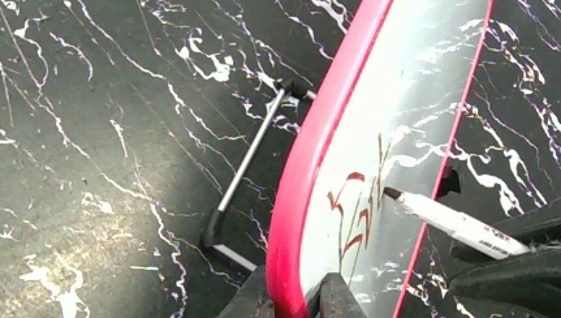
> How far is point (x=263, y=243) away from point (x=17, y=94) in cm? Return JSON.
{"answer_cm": 18.2}
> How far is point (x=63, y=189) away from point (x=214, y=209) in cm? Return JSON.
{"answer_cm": 9.5}
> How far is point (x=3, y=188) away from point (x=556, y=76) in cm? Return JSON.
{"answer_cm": 54.0}
